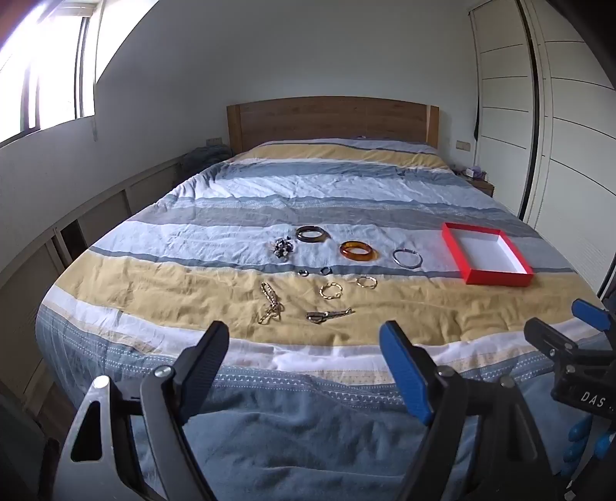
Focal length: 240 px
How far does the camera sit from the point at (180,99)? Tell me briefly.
Around 61.5 inches.

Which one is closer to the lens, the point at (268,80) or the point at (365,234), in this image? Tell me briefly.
Should be the point at (365,234).

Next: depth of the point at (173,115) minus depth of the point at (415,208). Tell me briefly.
Around 31.4 inches deeper.

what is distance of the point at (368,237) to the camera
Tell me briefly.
About 22.5 inches from the camera.

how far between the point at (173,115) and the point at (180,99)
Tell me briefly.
My estimate is 8.2 inches.

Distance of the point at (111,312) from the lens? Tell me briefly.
The depth is 13.6 inches.

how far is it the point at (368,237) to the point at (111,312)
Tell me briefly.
It comes to 23.9 inches.

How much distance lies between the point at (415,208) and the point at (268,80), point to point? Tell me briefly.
About 68.7 inches apart.

